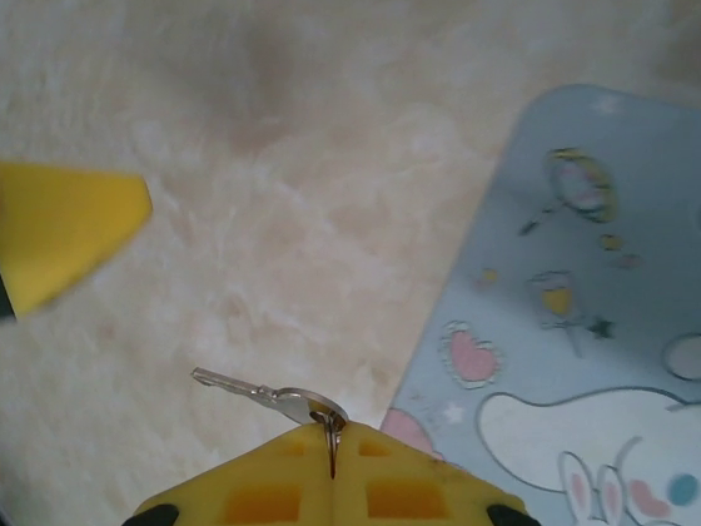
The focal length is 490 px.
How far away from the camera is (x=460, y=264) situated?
0.14m

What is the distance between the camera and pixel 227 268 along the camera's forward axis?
282 mm

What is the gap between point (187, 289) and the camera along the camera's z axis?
0.30m

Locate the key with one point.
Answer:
(264, 395)

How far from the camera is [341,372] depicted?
0.25 meters

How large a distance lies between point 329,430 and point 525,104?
0.17 metres

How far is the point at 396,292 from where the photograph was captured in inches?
9.18

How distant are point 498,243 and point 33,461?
40.0cm

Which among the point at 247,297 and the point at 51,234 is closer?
the point at 51,234

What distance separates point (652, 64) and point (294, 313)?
0.621 ft

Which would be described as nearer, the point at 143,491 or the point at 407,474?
the point at 407,474

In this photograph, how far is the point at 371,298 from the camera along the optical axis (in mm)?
239

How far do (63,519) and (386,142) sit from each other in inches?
13.81

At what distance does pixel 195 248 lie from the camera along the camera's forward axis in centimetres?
29.5

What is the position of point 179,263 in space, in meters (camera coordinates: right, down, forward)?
(-0.106, 0.000, 0.300)

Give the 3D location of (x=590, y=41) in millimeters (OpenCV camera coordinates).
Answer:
(95, -88, 198)

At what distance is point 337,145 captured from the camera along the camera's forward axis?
0.25 meters

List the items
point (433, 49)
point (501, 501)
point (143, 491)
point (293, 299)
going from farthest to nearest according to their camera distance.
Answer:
point (143, 491), point (293, 299), point (433, 49), point (501, 501)
